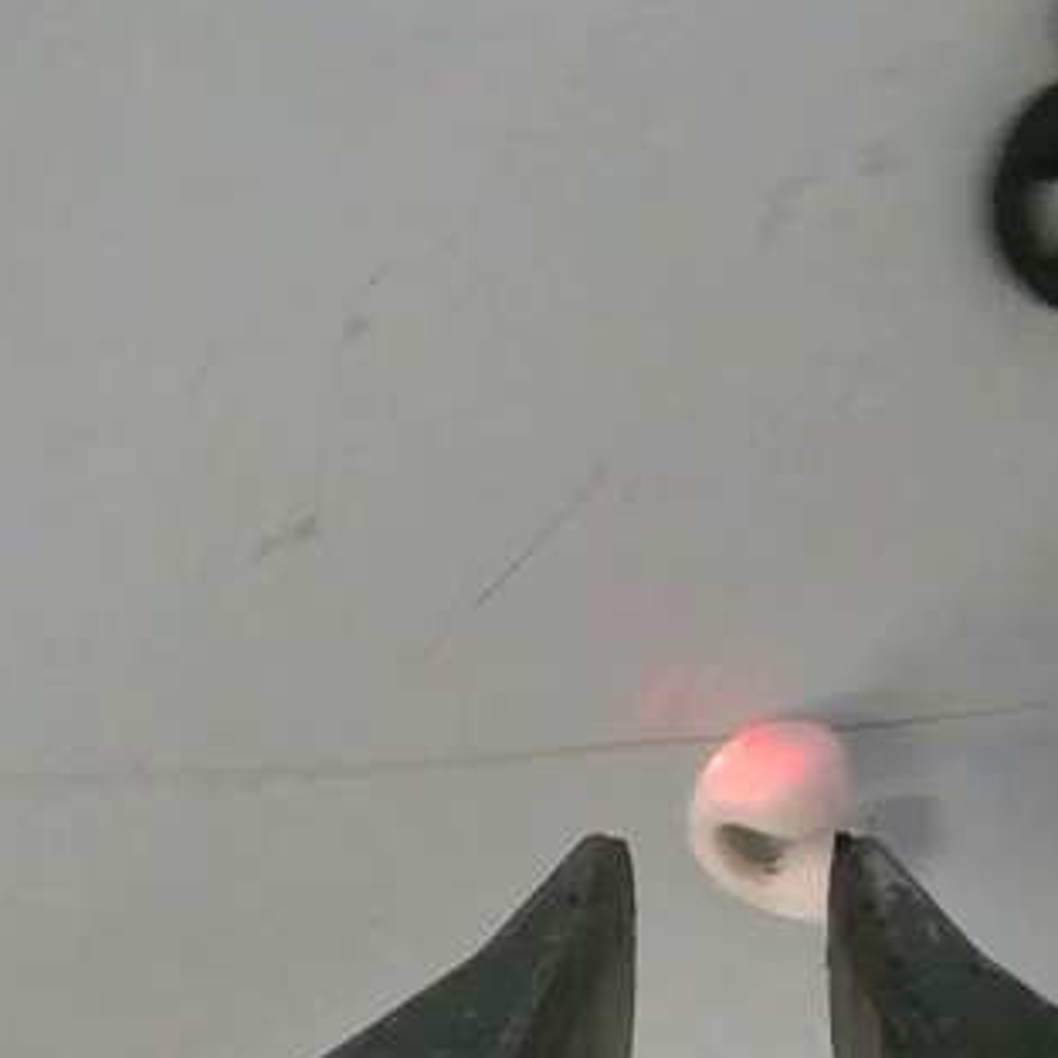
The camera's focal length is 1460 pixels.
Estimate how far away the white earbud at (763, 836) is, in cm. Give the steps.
True size ≈ 2.6 cm
Edges: (740, 901), (805, 720)
Size in pixels = sqrt((805 - 740)^2 + (901 - 720)^2) = 192 px
Distance from the camera = focal length * true size / size in pixels = 1460 * 2.6 / 192 = 19.8 cm
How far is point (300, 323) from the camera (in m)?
0.17
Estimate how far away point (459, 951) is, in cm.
19.3
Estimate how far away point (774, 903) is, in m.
0.20
